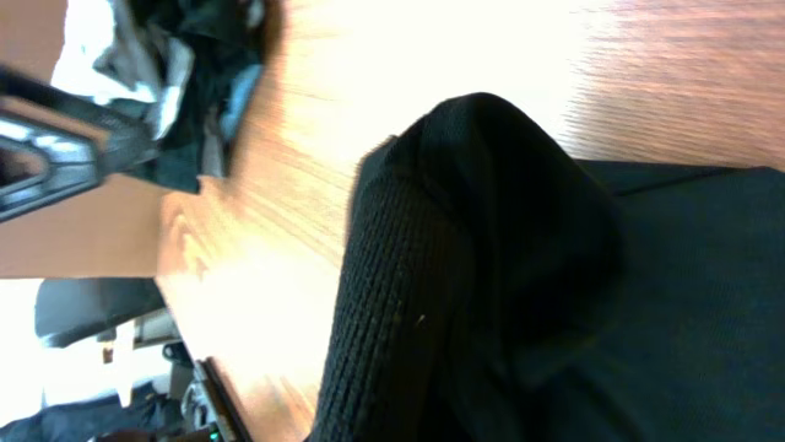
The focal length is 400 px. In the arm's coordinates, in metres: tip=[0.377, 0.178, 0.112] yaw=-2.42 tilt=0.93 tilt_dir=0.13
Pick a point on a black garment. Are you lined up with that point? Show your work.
Black garment: pixel (559, 307)
Going straight down, the gripper lands at: (563, 314)
Gap right in the picture ≈ -0.001 m
Gap up in the picture ≈ 0.003 m
Picture right, in the arm's axes = (cos(yaw), sin(yaw)) = (cos(-2.42), sin(-2.42)) = (-0.751, -0.661)
Picture up, in the arm's axes = (-sin(yaw), cos(yaw)) = (0.661, -0.751)
Move = gap right · picture right + gap up · picture up = -0.001 · (-0.751, -0.661) + 0.003 · (0.661, -0.751) = (0.003, -0.002) m
Goal = tip + move = (0.377, 0.178) + (0.003, -0.002) = (0.380, 0.176) m
Distance to move = √(0.003² + (-0.002)²) = 0.004 m
Lined up (within 0.02 m)? 0.004 < 0.02, so yes
